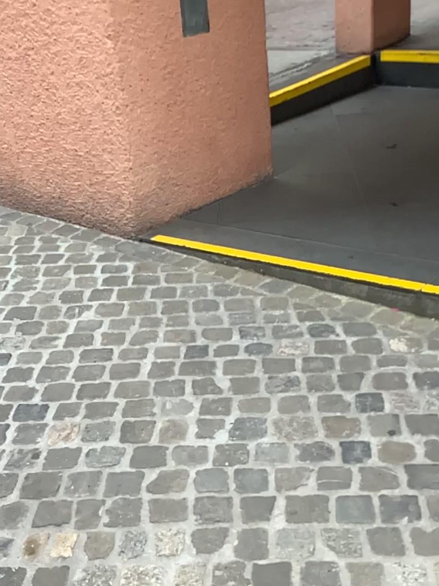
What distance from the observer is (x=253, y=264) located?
10.6 ft

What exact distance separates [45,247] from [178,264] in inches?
23.7

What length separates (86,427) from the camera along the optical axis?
2.45m

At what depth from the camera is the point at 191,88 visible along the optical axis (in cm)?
365

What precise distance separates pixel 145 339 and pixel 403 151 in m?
2.11

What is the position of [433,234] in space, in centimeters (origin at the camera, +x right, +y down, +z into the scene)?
(78, -21, 327)

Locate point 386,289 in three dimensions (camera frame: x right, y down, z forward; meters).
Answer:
(0.55, -0.01, 2.92)

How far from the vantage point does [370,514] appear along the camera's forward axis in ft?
6.78

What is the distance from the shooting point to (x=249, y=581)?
1917 millimetres

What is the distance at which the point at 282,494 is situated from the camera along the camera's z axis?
2.15m

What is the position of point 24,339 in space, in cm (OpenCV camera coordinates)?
(-65, 15, 291)

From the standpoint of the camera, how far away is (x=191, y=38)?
11.8 feet

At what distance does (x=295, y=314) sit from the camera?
114 inches

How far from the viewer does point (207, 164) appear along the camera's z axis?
3813 millimetres
